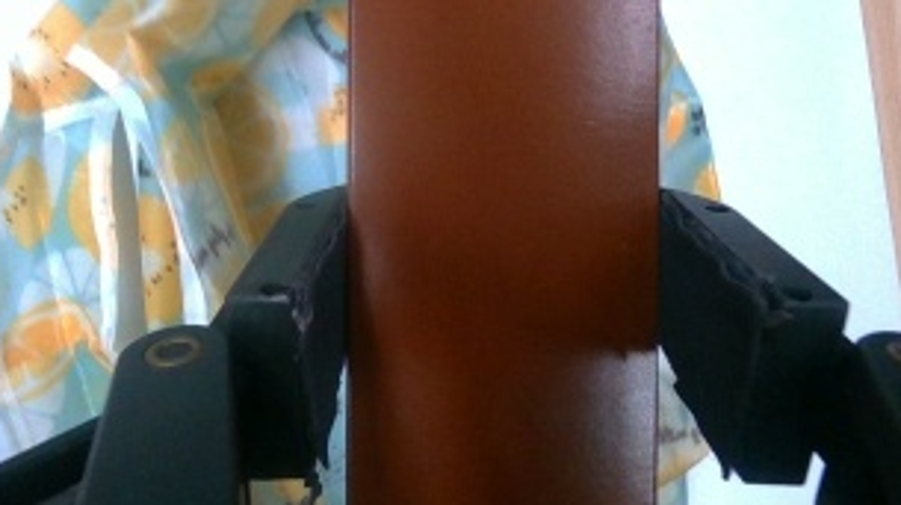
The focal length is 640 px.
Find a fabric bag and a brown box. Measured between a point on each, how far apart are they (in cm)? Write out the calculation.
Fabric bag: pixel (169, 134), depth ≈ 17.1 cm
Brown box: pixel (500, 107), depth ≈ 8.4 cm
Difference in the image plane ≈ 8.0 cm
Depth difference = 17.1 − 8.4 = 8.7 cm
Total distance = √(difference in the image plane² + depth difference²) = √(8.0² + 8.7²) = 11.8 cm
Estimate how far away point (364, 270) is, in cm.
8.4
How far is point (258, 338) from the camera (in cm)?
6.6
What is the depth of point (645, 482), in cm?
8.4
